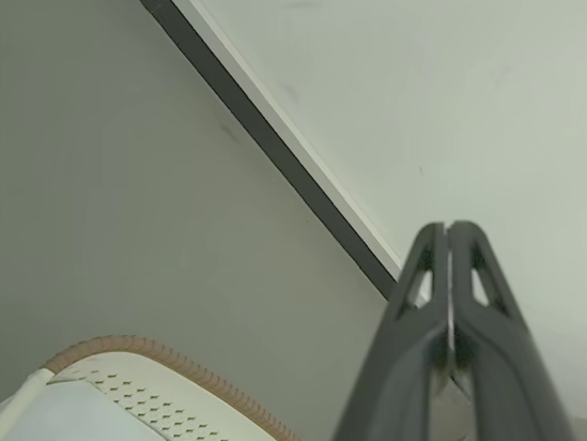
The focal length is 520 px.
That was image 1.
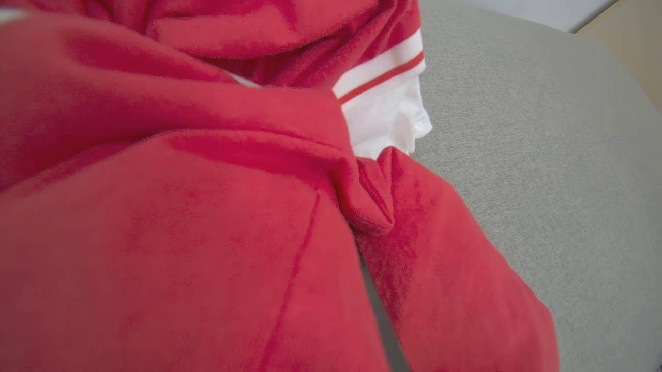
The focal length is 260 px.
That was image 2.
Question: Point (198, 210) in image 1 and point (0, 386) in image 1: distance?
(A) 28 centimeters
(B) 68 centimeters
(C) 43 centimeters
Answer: A

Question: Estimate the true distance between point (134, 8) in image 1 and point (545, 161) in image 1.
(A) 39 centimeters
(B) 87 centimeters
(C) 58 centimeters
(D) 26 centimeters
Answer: C

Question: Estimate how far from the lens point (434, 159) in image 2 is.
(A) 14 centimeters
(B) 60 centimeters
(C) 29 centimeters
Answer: A

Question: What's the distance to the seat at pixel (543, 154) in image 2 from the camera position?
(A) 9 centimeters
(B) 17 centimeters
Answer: B

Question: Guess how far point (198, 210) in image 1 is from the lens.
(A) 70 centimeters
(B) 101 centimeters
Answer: A

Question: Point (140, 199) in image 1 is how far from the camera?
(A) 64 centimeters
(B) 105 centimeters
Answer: A

